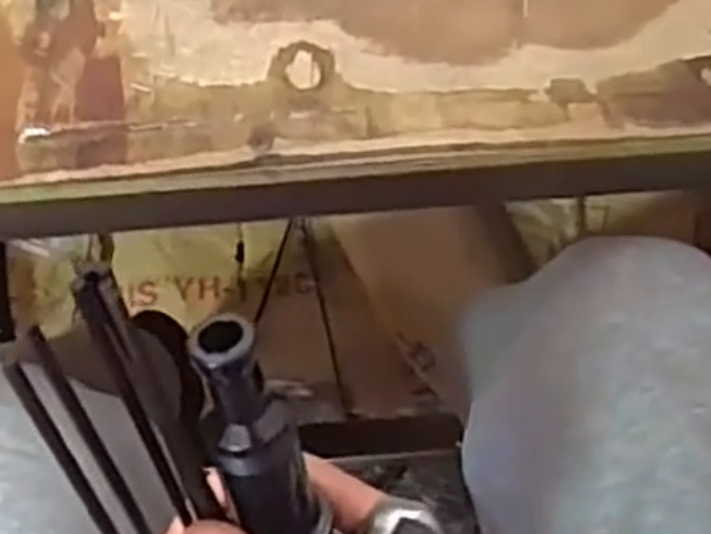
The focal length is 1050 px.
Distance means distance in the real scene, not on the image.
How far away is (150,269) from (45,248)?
0.114m

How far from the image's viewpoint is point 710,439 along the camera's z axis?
41.8 centimetres

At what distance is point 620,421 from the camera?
0.428 m

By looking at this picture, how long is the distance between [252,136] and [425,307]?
0.619 meters

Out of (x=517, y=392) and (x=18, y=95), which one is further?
(x=517, y=392)

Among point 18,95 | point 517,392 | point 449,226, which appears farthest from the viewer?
point 449,226

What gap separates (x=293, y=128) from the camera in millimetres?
413

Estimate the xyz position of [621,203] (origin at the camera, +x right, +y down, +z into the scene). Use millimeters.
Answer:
(253, -61, 1004)

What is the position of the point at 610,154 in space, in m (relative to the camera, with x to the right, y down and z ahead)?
(0.099, -0.044, 0.411)

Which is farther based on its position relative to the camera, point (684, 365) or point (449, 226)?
point (449, 226)

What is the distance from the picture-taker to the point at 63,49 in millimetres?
427

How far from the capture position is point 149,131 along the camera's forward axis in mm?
411

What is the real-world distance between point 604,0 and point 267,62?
141mm

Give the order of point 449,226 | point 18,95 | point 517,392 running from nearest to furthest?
1. point 18,95
2. point 517,392
3. point 449,226

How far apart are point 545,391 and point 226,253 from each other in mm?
736

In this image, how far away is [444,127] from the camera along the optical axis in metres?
0.411

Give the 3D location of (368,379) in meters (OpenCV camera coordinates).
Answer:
(0.014, 0.118, 1.109)

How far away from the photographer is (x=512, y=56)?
0.424 m

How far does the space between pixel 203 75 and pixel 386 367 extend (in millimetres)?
708

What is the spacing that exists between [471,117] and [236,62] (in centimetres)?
9.8

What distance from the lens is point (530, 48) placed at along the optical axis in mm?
425

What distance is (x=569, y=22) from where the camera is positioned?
1.404 feet
